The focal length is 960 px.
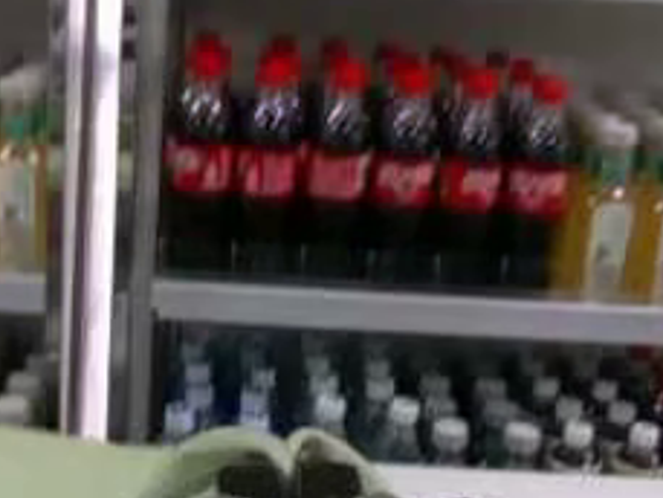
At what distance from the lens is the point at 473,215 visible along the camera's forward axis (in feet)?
3.344

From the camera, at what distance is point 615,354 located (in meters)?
1.293

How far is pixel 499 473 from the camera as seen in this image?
19.33 inches

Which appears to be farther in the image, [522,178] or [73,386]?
[522,178]

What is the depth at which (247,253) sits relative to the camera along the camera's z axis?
1017 mm

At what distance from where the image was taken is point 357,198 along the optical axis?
100.7 centimetres

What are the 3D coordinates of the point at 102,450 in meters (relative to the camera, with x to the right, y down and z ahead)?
(-0.113, 0.099, 0.464)

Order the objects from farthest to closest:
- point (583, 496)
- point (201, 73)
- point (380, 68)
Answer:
1. point (380, 68)
2. point (201, 73)
3. point (583, 496)

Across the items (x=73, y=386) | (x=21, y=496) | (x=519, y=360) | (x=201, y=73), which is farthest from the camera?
(x=519, y=360)

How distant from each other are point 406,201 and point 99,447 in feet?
1.944

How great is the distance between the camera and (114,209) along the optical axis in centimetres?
85.8

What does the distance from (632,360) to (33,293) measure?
0.760 metres

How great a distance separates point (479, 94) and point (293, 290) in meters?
0.279

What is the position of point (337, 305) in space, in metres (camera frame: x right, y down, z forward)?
(0.004, 0.059, 0.998)

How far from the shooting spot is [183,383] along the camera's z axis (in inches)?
44.67

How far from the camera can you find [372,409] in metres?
1.072

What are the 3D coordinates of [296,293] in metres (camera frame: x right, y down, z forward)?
(-0.038, 0.047, 0.993)

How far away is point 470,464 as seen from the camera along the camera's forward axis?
1099 mm

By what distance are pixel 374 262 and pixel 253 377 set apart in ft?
0.768

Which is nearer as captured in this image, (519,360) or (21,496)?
(21,496)

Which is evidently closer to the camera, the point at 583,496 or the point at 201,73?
the point at 583,496

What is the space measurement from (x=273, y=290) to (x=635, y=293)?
393mm

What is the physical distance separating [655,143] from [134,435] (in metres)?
0.626
